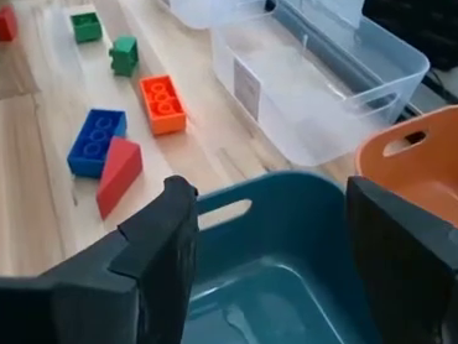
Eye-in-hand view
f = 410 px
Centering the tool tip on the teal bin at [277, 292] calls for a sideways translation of 2.0 cm right.
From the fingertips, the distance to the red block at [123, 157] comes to 23.3 cm.
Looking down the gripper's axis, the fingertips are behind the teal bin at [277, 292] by 12.1 cm.
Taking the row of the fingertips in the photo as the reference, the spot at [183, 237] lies below it.
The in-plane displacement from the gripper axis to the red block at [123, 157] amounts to 9.7 cm left and 7.8 cm down.
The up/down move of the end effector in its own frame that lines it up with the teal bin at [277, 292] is 14.3 cm down.
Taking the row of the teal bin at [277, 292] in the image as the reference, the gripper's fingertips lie above it.
